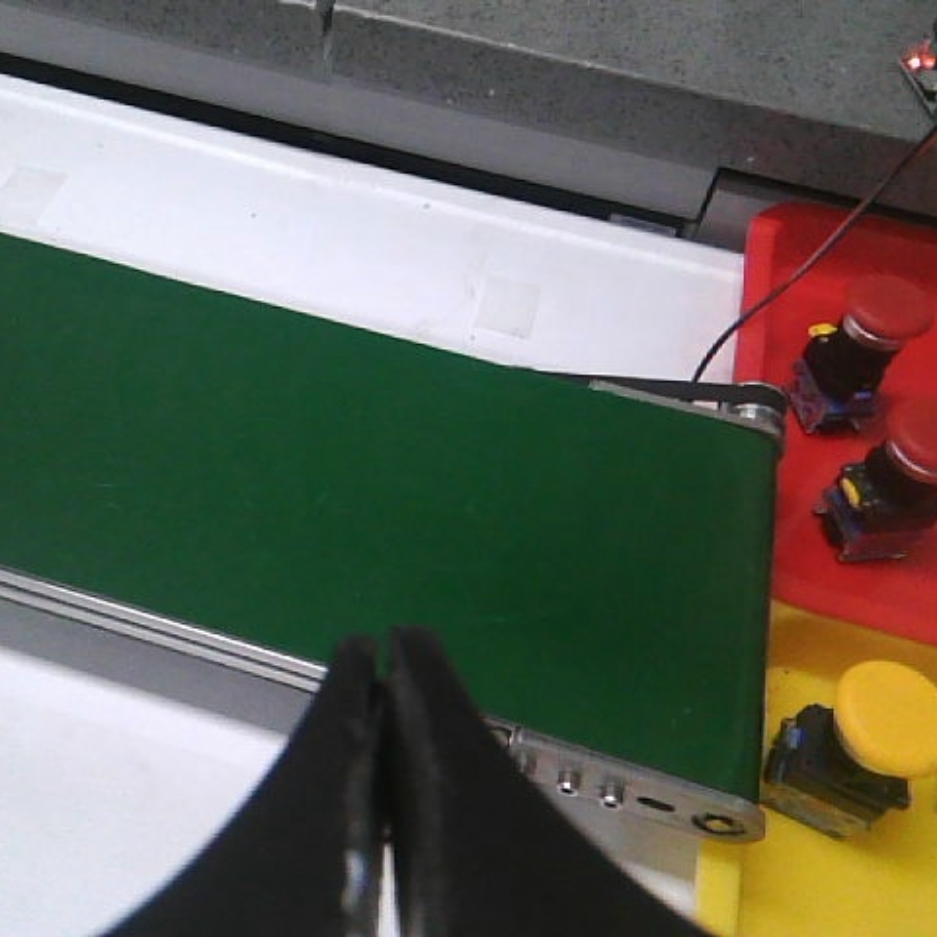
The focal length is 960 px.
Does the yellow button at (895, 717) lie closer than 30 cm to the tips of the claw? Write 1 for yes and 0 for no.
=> 1
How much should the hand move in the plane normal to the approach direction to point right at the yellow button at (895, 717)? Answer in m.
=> Right: 0.158 m, down: 0.116 m
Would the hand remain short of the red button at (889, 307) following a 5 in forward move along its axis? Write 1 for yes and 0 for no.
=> 1
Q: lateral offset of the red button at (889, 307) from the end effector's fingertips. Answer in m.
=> Right: 0.213 m
